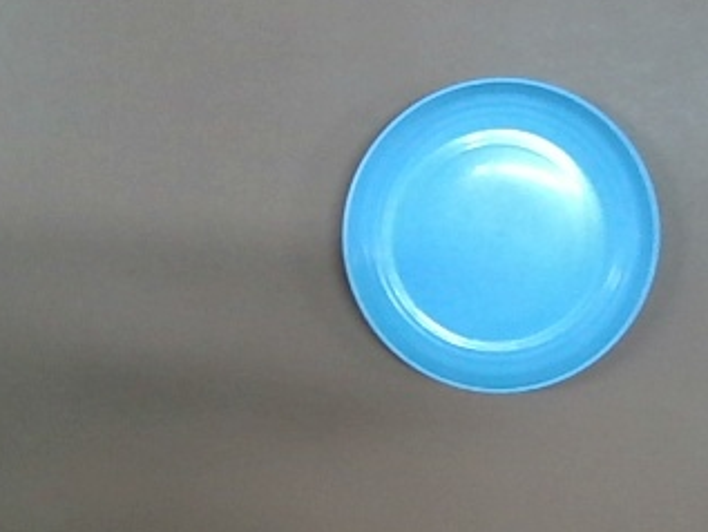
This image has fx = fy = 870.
Width-wise, the blue plate comes in at 19.8 cm.
